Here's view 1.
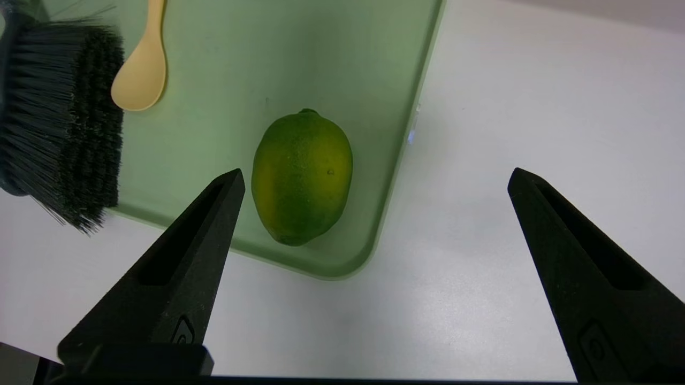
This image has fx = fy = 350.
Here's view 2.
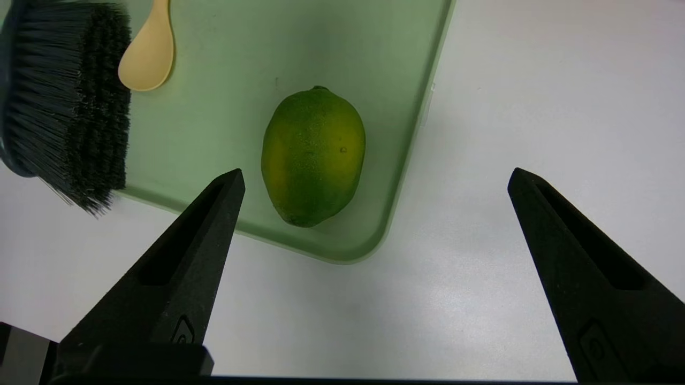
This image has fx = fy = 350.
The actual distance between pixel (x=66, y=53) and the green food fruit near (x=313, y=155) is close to 0.190 m.
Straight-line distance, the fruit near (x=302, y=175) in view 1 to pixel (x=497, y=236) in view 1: 0.147 m.
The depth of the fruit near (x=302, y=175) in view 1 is 0.194 m.
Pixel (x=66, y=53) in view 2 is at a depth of 0.231 m.
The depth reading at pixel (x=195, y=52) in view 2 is 0.259 m.
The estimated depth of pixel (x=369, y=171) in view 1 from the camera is 0.252 m.
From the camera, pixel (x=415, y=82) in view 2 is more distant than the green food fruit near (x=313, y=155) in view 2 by 0.052 m.
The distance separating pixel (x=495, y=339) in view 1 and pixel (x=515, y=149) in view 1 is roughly 0.137 m.
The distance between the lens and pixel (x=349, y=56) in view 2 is 0.245 m.
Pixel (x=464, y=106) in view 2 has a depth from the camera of 0.239 m.
